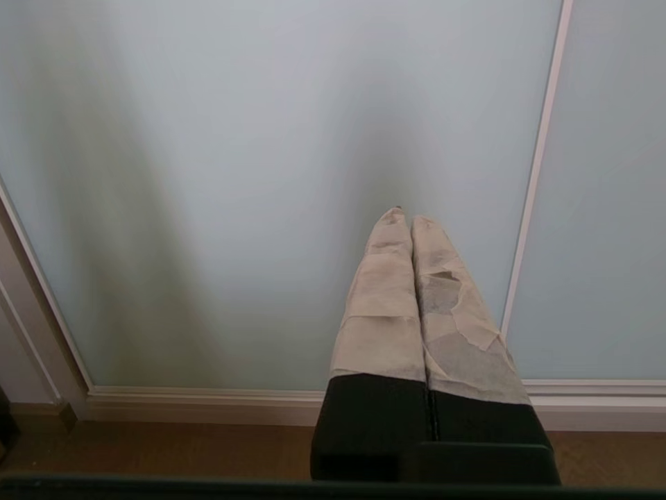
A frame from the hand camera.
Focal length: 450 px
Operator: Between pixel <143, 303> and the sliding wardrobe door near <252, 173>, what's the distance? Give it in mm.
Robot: 327 millimetres
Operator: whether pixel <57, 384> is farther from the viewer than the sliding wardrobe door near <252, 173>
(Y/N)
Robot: Y
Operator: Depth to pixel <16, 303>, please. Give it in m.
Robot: 0.730 metres
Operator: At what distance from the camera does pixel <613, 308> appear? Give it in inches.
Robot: 29.7 inches
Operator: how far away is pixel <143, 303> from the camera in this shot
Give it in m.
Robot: 0.798 metres
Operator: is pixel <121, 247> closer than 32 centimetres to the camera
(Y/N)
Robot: N
